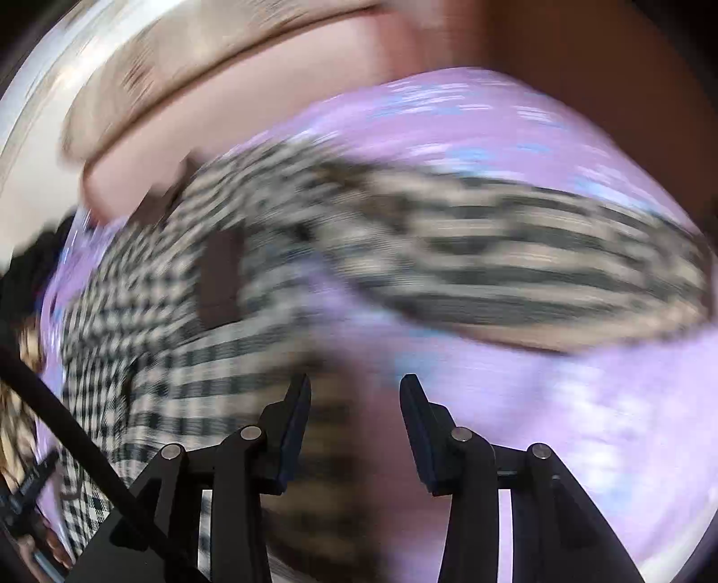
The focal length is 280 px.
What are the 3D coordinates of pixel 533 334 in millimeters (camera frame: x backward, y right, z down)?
(-129, 99, 14)

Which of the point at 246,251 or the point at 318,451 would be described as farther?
the point at 246,251

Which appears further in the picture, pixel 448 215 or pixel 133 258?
pixel 133 258

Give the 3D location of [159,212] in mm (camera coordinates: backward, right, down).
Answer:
(-307, -280, -138)

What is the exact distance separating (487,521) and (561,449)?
102 mm

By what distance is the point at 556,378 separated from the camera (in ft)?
0.384

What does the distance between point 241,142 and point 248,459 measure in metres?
0.515

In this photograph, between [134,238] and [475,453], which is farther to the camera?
[134,238]

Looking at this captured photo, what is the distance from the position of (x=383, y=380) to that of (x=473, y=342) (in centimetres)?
5.4

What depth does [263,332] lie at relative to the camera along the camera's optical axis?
0.175 meters

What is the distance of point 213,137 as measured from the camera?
38.1cm

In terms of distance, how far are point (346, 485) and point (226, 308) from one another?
0.479 ft

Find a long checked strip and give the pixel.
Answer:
[538,265]

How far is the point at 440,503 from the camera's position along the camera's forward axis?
10.8 centimetres

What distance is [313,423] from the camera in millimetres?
144

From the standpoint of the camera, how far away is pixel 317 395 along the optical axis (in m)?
0.151

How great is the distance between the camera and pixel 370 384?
0.147m

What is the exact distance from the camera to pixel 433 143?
0.231 m
